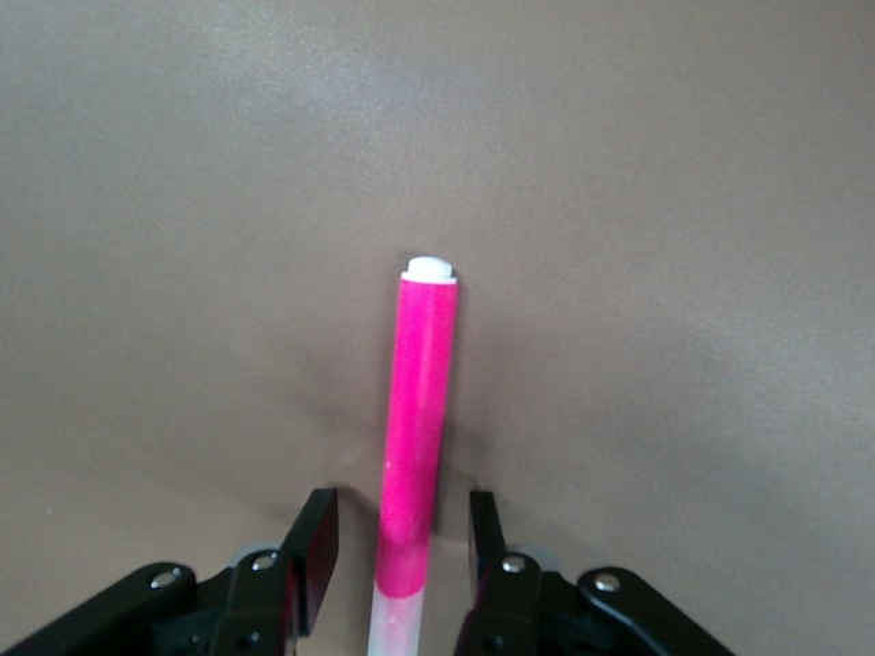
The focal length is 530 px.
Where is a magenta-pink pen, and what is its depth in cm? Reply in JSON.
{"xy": [429, 290], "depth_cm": 13.5}
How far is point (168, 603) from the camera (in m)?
0.10
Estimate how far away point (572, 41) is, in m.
0.14
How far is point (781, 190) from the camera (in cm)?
13.7
